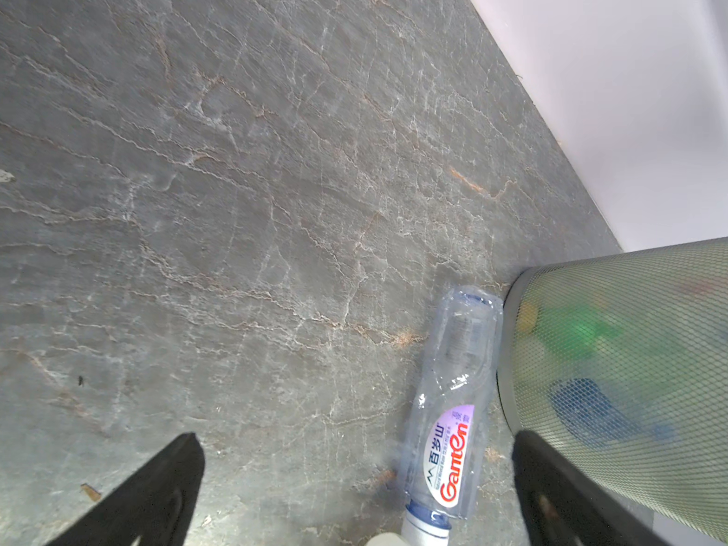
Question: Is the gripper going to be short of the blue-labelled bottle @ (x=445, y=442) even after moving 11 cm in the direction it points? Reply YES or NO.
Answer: NO.

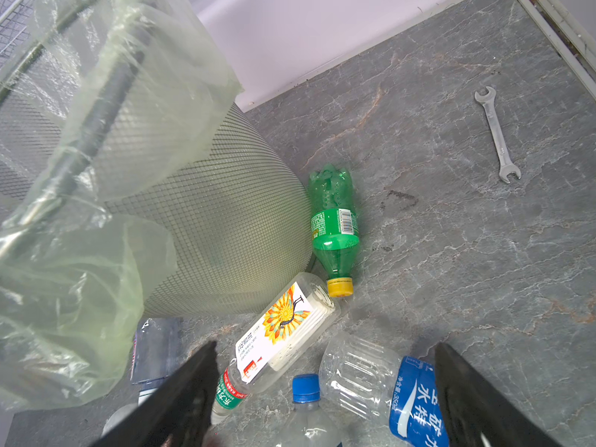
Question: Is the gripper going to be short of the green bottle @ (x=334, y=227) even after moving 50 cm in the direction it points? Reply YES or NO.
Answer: NO.

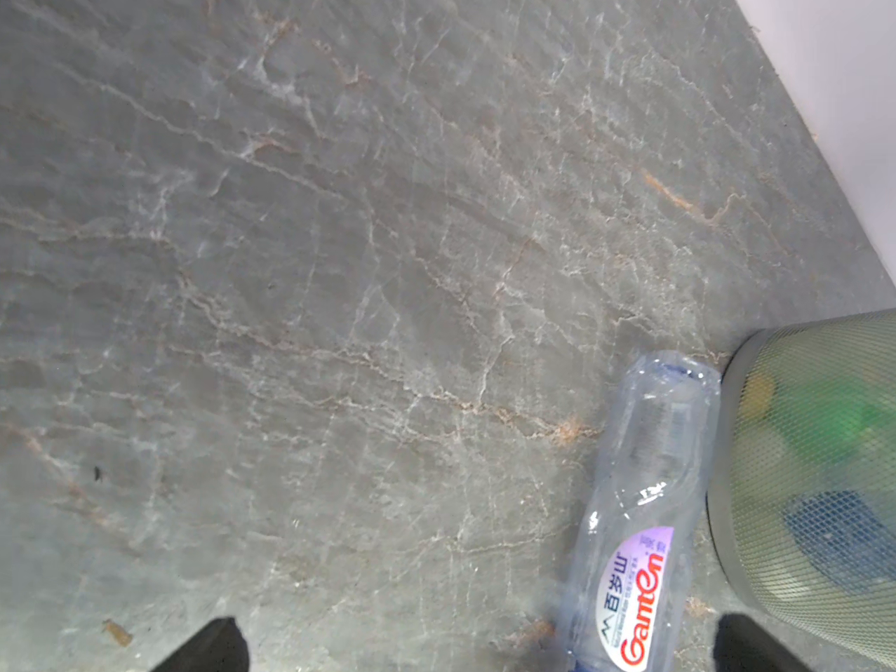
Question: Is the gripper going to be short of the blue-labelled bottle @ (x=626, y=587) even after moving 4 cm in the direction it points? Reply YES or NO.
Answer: YES.

